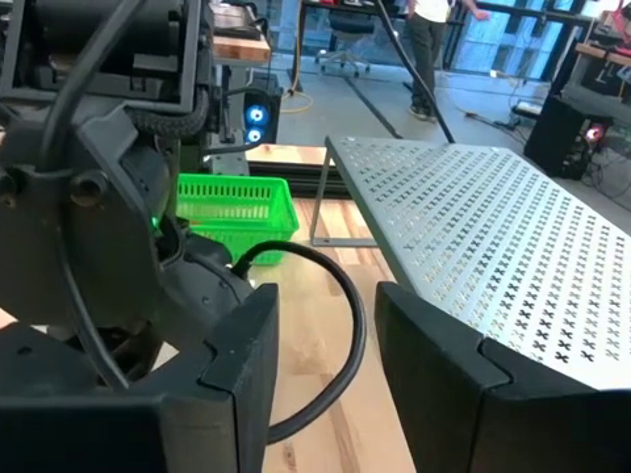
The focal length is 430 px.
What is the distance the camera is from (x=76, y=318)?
0.15 metres

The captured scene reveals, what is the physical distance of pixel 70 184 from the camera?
0.429ft

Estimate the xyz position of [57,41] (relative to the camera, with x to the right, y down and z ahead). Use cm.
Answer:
(-10.8, -8.2, 17.3)

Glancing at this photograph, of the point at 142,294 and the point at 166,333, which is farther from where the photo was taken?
the point at 166,333

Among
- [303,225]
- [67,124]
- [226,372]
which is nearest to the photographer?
[226,372]

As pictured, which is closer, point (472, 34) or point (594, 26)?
point (594, 26)

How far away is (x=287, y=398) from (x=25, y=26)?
288mm

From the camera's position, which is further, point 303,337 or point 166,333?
point 303,337

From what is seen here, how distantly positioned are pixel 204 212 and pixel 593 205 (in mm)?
2966

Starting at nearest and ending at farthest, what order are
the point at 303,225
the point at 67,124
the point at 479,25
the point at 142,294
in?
the point at 67,124
the point at 142,294
the point at 303,225
the point at 479,25

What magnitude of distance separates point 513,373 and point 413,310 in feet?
0.09

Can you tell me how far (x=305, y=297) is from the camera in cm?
43.9

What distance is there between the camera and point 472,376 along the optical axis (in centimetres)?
6.3

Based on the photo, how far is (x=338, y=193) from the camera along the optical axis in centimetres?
62.1

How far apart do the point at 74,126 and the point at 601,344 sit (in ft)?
0.91

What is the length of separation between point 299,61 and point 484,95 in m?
1.90

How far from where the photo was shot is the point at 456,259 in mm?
289

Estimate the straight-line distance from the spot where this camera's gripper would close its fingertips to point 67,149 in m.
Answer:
0.10

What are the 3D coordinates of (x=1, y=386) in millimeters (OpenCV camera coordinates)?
(-142, 68, 186)

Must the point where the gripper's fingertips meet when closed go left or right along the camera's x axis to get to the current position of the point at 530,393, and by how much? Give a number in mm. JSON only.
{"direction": "right", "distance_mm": 23}

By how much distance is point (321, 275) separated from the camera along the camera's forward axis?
47.2cm

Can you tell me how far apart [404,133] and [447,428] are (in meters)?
3.49

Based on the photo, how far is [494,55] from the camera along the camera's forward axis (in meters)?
4.56

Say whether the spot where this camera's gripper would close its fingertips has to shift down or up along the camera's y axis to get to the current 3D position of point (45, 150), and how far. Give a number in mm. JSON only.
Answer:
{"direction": "up", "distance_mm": 45}

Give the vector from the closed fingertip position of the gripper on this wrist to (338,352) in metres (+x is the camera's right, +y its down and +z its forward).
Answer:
(0.015, 0.085, 0.274)

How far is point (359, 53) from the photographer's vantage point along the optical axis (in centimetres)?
451.7

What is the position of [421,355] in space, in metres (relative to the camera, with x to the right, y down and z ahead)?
(0.019, 0.022, 0.079)
